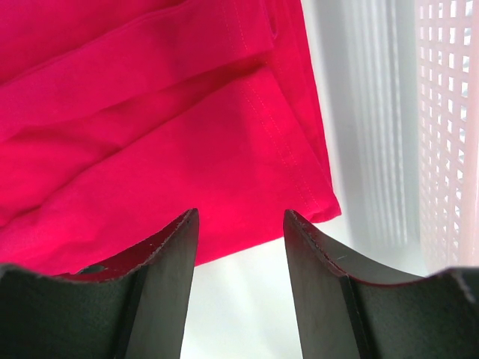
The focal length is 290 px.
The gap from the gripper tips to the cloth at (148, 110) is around 0.10 m.
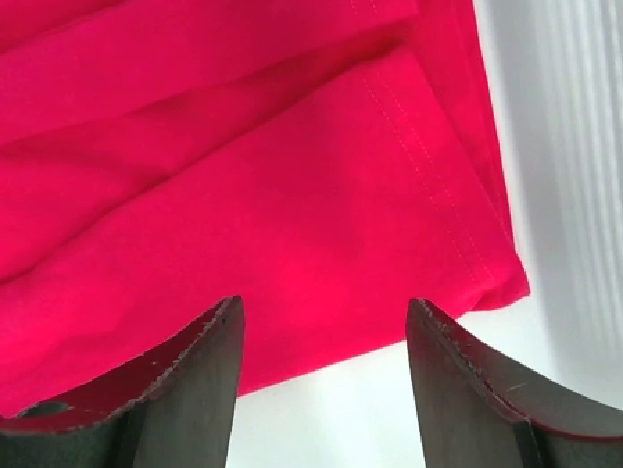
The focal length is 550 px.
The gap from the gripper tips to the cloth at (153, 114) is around 0.12 m.
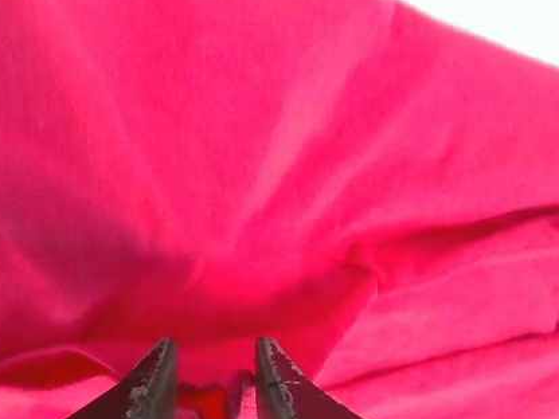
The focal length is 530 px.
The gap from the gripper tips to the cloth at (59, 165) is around 0.07 m.
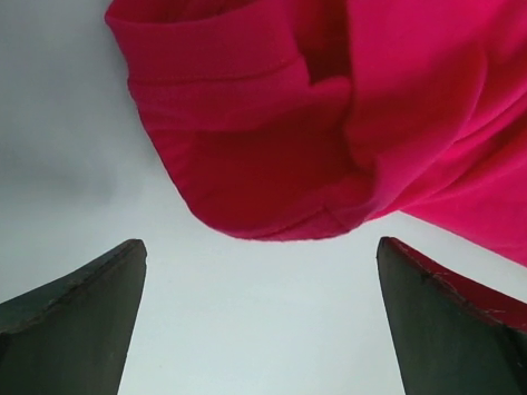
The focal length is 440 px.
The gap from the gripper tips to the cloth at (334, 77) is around 0.06 m.
